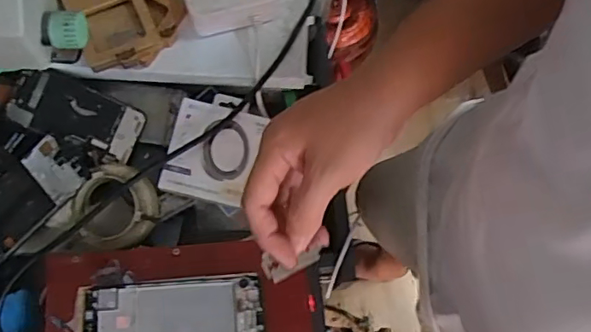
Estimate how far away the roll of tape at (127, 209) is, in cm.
59.4
